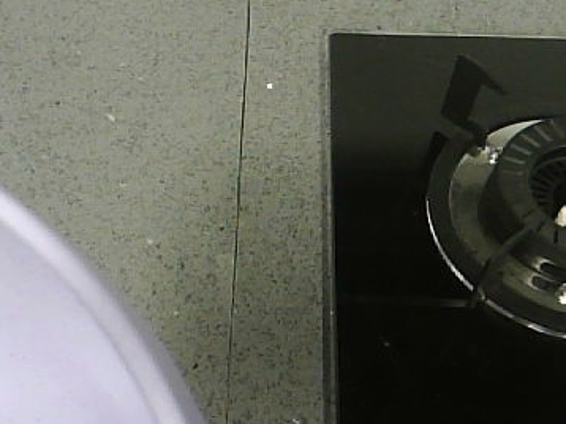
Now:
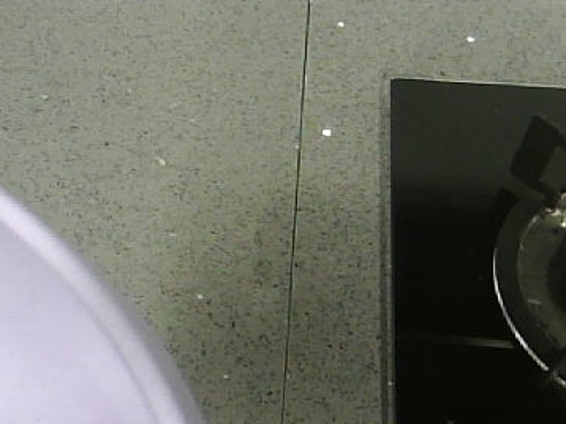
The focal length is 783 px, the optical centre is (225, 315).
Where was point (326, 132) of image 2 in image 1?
[269, 85]
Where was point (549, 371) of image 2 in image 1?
[475, 289]
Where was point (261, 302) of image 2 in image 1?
[209, 244]
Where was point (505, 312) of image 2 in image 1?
[437, 242]
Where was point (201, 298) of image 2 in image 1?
[151, 242]
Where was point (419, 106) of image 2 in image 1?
[357, 58]
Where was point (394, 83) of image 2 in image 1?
[333, 37]
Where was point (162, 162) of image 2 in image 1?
[111, 118]
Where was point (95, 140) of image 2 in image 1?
[46, 99]
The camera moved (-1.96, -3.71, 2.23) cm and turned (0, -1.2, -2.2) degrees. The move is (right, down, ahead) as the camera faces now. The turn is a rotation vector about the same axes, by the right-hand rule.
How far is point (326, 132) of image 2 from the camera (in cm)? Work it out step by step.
Match in image 1: (269, 85)
Lens distortion: small
Without the rotation = (269, 85) rotated by (0, 1.2, 2.2) degrees = (294, 87)
Parallax in y = 87 − 132 = -45 px
Pixels from centre = 87 − 315 = -228 px
Depth = (focal length × move down − pixels from centre × move ahead) ÷ parallax = (783 × (-3.71) − (-228) × 2.23) ÷ (-45) = (-2904.93 − (-508.44)) ÷ (-45) = -2396.49 ÷ (-45) = 53.3 cm
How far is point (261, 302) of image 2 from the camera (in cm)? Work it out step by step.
Match in image 1: (209, 244)
Lens distortion: small
Without the rotation = (209, 244) rotated by (0, 1.2, 2.2) degrees = (228, 244)
Parallax in y = 244 − 302 = -58 px
Pixels from centre = 244 − 315 = -71 px
Depth = (focal length × move down − pixels from centre × move ahead) ÷ parallax = (783 × (-3.71) − (-71) × 2.23) ÷ (-58) = (-2904.93 − (-158.33)) ÷ (-58) = -2746.6 ÷ (-58) = 47.4 cm
